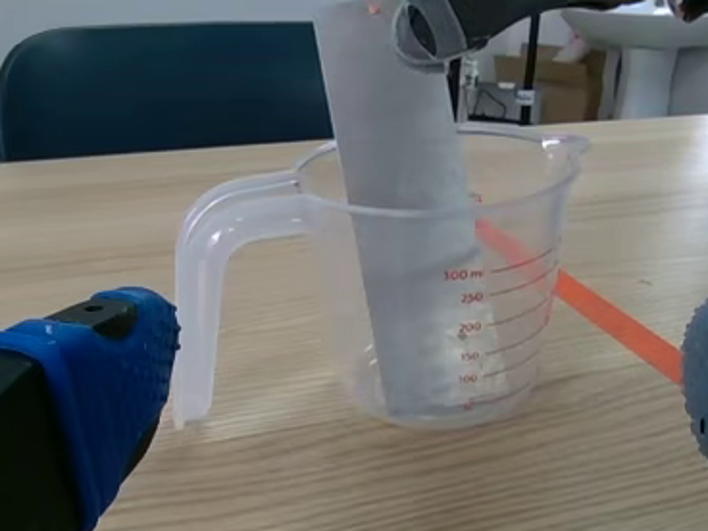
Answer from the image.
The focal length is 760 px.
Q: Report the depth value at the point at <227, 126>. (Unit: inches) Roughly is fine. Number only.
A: 30
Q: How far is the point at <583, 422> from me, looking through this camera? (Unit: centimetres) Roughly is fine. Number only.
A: 27
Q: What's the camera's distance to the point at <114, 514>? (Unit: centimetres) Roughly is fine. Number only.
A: 22
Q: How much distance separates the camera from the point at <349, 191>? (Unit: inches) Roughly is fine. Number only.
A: 11
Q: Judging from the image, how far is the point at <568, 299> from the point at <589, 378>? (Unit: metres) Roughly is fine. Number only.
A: 0.08
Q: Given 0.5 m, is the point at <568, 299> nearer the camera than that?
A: yes
